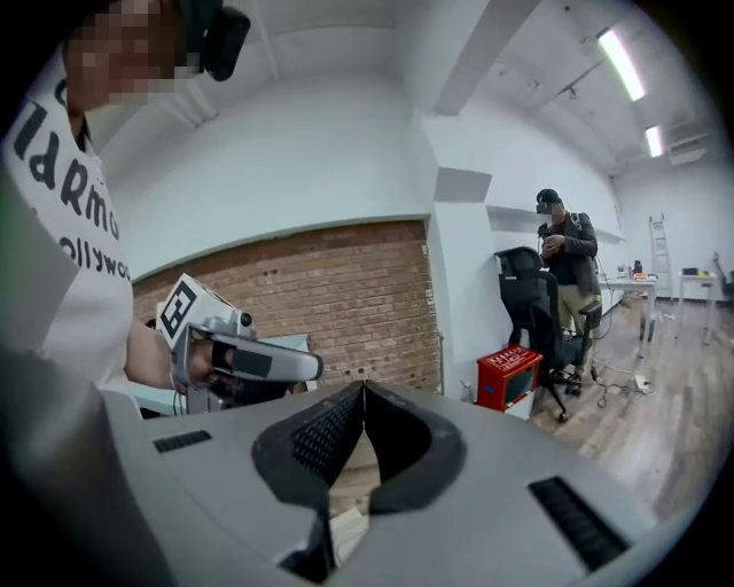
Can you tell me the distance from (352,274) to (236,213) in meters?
0.895

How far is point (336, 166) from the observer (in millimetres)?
976

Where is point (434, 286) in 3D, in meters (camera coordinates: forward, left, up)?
(1.163, -0.483, 0.066)

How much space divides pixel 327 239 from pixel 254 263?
0.546 m

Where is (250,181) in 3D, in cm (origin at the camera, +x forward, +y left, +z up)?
(93.3, 78.6, 78.2)

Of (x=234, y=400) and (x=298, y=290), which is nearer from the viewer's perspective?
(x=234, y=400)

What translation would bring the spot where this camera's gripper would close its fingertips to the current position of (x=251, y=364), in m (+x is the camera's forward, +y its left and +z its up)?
(0.022, 0.091, -0.006)

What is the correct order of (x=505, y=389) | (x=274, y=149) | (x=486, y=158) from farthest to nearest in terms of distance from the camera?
(x=274, y=149)
(x=486, y=158)
(x=505, y=389)

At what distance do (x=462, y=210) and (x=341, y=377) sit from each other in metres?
1.422

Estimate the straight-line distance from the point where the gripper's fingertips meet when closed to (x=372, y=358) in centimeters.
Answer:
113.2

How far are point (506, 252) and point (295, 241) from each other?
1.340 m

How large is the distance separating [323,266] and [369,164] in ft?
2.488

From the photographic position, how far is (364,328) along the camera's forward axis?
115.8cm

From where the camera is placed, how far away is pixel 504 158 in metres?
1.052

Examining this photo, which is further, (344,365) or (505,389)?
(344,365)

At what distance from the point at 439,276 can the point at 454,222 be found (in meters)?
0.365

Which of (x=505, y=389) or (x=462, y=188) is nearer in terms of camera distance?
(x=505, y=389)

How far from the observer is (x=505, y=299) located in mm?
1014

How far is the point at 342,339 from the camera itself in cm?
114.8

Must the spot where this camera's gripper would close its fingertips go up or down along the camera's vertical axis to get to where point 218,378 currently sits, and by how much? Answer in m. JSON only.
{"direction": "down", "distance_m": 0.036}

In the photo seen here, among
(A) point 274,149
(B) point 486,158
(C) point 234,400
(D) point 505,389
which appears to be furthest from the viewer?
(A) point 274,149

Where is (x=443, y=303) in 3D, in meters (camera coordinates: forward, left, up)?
(1.078, -0.513, -0.051)

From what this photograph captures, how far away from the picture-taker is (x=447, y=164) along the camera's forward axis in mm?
812

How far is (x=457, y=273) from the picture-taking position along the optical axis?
1.001m

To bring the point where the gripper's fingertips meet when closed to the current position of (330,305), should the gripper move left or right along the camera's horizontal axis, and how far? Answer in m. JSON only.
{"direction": "left", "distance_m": 0.221}

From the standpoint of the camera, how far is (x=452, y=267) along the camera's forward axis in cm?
99.8

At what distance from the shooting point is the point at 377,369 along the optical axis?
1.176 m
